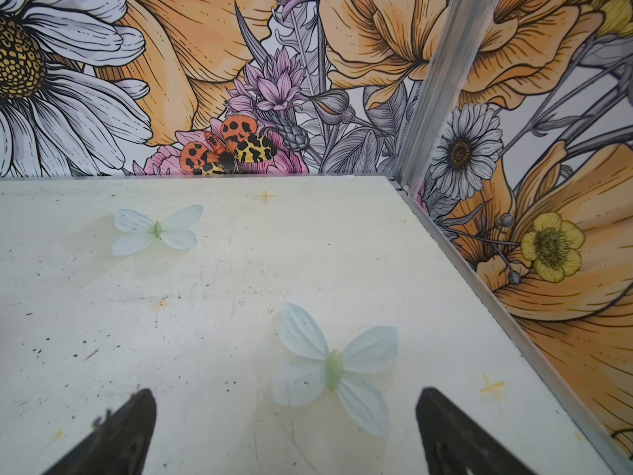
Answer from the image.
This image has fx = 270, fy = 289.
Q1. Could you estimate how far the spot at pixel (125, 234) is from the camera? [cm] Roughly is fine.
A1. The depth is 28 cm.

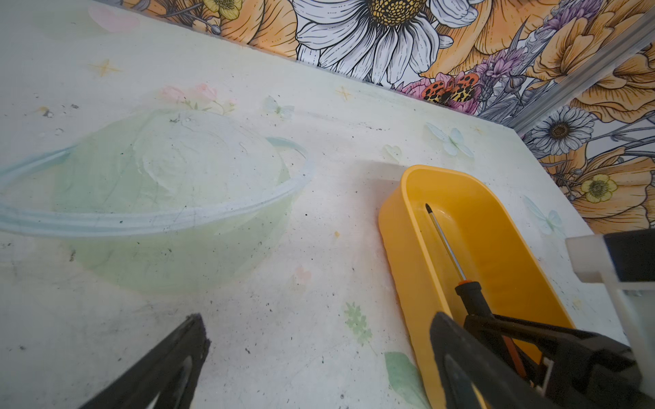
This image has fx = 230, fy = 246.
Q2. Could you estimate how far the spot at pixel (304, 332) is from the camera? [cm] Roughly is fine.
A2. The depth is 20 cm.

